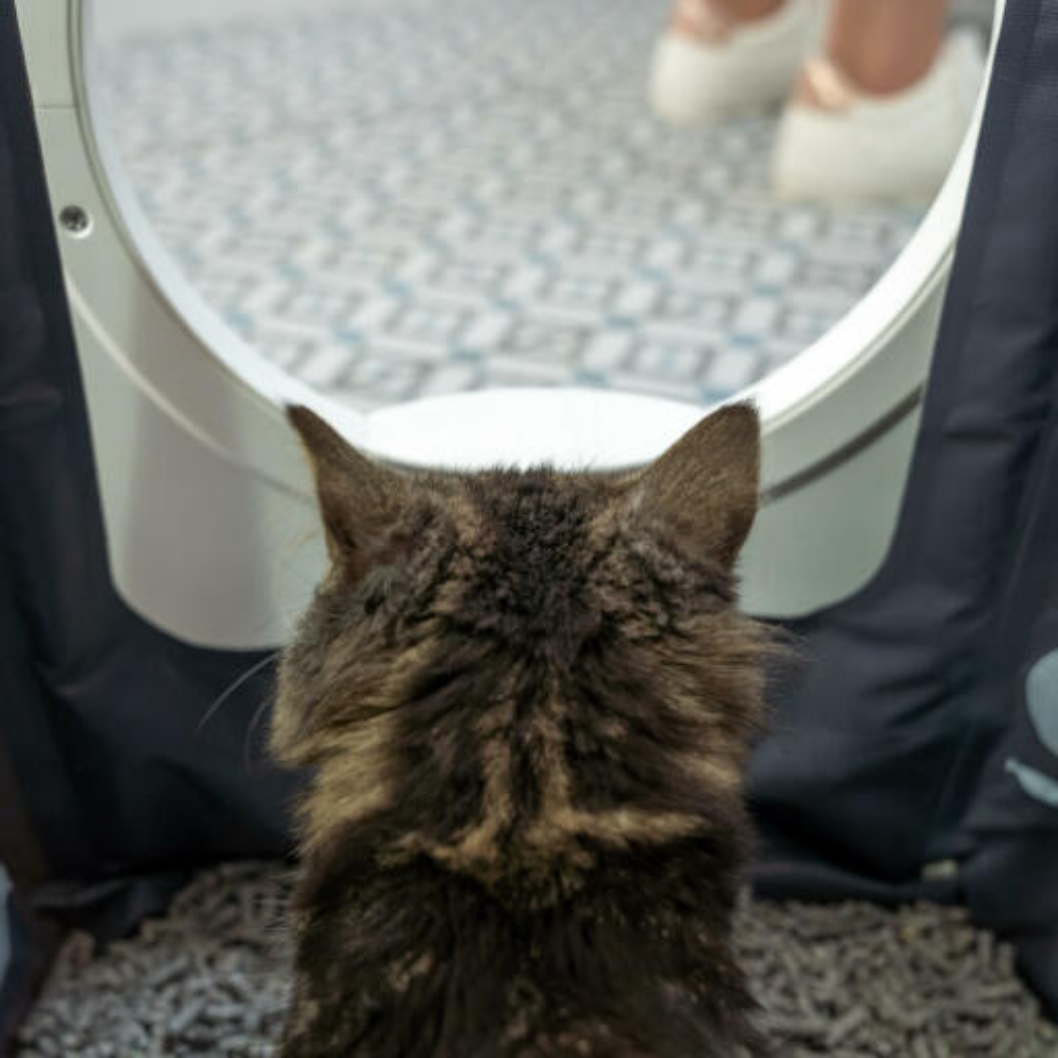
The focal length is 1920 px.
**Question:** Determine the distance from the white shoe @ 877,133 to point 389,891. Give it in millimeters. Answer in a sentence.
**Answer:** Measured in 3D, the distance from the white shoe @ 877,133 to point 389,891 is 1167 mm.

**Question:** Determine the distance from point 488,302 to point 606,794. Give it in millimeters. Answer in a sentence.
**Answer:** Measured in 3D, the distance from point 488,302 to point 606,794 is 903 mm.

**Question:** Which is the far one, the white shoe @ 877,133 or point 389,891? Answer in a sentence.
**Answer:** Of the white shoe @ 877,133 and point 389,891, the one farther from the camera is the white shoe @ 877,133.

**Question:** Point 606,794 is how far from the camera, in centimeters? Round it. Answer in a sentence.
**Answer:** The range from the camera to point 606,794 is 56 cm.

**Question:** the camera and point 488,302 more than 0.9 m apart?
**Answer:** yes

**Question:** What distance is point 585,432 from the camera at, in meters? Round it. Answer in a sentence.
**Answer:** The distance from the camera to point 585,432 is 0.78 m.

